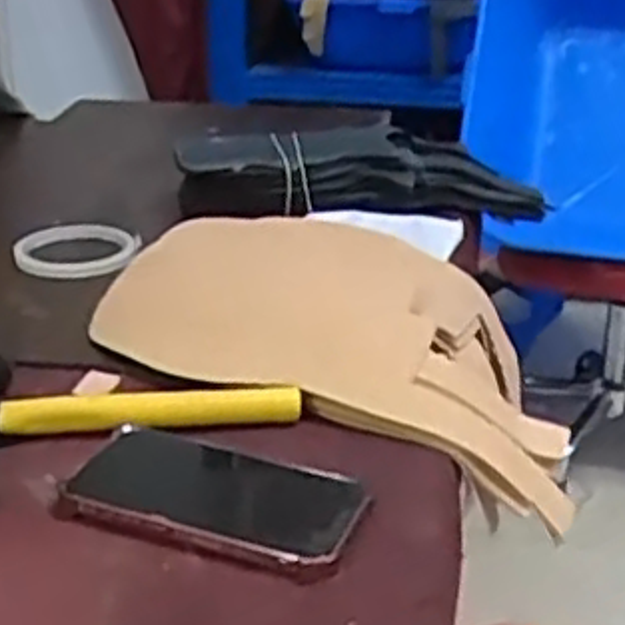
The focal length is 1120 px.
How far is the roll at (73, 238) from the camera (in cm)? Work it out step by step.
Edges: (12, 249), (140, 249)
Real size ≈ 10.0 cm
Apparent size = 140 − 12 = 128 px
Depth = focal length × real size ÷ apparent size = 1120 × 10.0 ÷ 128 = 87.5 cm
